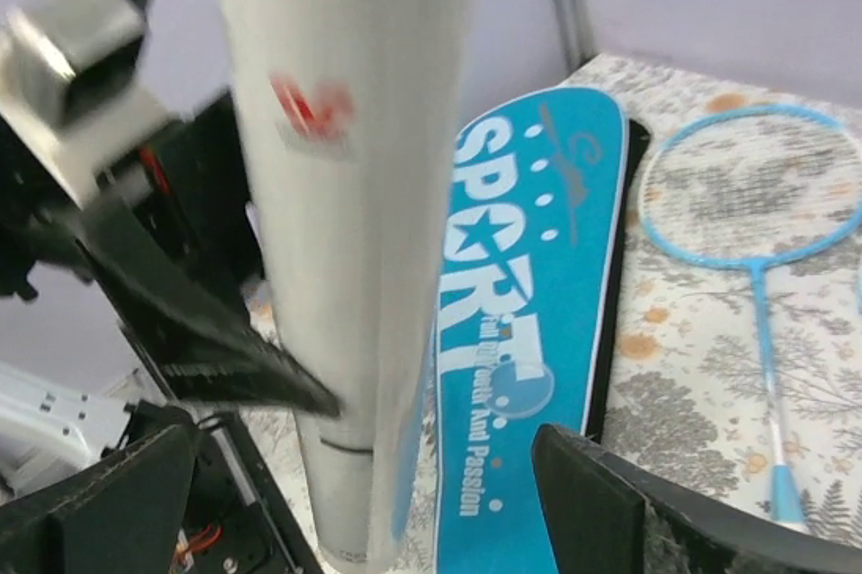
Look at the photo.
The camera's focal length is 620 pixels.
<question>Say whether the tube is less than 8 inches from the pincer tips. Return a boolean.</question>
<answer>true</answer>
